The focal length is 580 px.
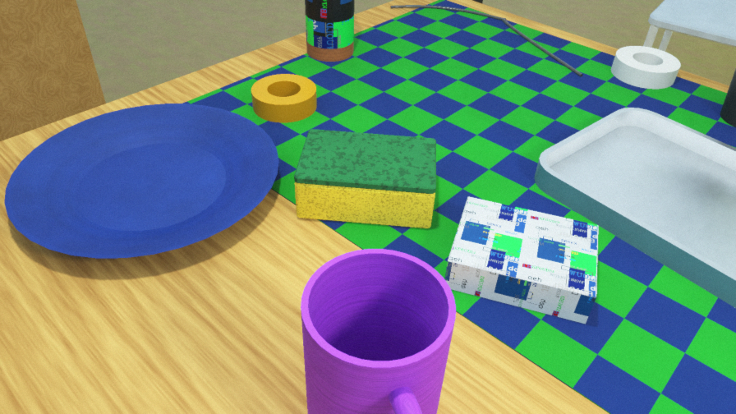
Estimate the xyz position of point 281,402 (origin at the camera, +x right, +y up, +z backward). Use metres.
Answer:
(-0.048, -0.108, -0.320)

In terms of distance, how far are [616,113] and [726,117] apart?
0.126m

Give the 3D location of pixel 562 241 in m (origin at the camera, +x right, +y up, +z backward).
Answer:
(0.131, -0.023, -0.388)

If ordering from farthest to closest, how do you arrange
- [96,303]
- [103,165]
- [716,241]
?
[103,165] > [716,241] > [96,303]

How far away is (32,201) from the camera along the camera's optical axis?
1.387ft

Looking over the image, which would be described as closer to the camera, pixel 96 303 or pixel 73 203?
pixel 96 303

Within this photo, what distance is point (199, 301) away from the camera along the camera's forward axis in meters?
0.374

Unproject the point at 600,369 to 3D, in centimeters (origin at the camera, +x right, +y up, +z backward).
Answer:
(13.7, -9.6, -34.2)

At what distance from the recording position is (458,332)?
0.361 metres

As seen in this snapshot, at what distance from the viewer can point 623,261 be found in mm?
414

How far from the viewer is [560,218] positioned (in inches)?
16.01

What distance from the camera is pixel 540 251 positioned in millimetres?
380

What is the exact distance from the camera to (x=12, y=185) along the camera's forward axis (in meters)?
0.429

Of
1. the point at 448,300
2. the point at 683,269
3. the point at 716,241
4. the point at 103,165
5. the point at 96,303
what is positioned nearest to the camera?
the point at 448,300

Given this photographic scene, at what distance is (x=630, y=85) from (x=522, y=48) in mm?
133

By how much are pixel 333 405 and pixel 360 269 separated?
0.204ft

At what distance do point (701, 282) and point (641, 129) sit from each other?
7.95 inches

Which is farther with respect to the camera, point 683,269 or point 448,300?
point 683,269

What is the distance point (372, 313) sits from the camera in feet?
0.962

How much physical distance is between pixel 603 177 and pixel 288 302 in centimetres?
28.8

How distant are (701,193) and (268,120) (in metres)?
0.381

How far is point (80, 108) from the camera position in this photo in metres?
1.633
